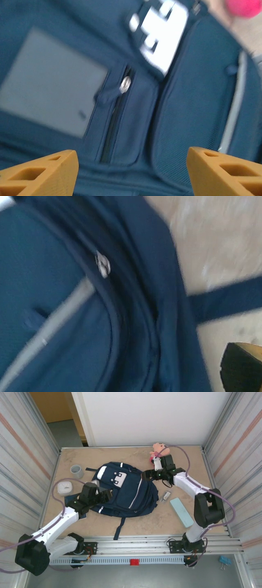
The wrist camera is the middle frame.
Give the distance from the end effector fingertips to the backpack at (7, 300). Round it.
~11 cm
